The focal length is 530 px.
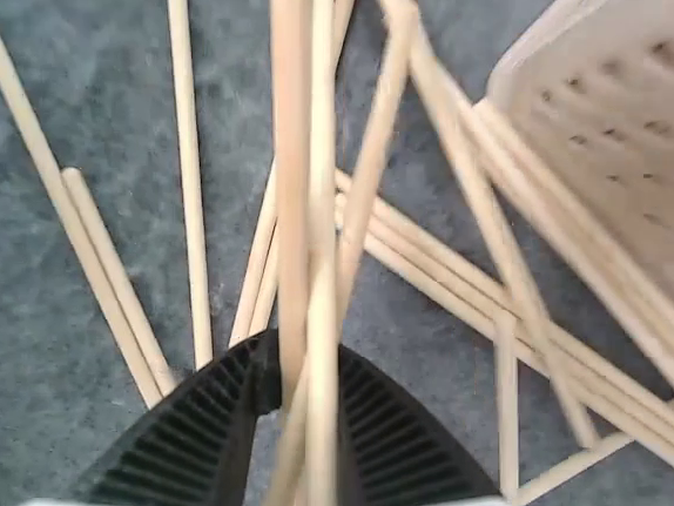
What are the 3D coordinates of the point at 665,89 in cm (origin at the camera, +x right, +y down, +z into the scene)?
(6.4, -3.2, 10.5)

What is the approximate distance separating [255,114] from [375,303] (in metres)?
0.075

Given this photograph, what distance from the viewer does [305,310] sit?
0.117m

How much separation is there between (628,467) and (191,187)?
0.618 ft

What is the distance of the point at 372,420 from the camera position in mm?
101

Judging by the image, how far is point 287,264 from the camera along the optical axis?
0.373ft

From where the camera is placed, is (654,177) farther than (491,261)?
No

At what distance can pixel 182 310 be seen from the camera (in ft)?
0.589

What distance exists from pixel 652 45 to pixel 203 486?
0.363ft

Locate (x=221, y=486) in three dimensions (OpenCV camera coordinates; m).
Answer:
(-0.019, 0.038, 0.085)

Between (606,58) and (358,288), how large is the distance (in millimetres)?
101

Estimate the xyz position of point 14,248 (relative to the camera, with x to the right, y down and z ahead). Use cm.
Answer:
(-10.5, -0.2, 17.3)

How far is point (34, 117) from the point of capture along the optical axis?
165mm

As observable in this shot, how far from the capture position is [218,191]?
0.175 m

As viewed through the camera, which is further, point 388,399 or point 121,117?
point 121,117

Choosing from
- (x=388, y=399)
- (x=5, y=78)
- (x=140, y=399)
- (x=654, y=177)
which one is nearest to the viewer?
(x=388, y=399)

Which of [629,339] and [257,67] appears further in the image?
[629,339]

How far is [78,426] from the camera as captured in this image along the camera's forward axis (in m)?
0.182

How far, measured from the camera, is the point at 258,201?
17.6cm

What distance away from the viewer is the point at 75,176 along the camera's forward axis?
0.548 feet

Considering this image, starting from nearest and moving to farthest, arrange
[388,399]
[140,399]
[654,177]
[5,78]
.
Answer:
[388,399]
[654,177]
[5,78]
[140,399]

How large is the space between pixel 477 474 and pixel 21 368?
159 millimetres

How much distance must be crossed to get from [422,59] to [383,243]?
2.34 inches
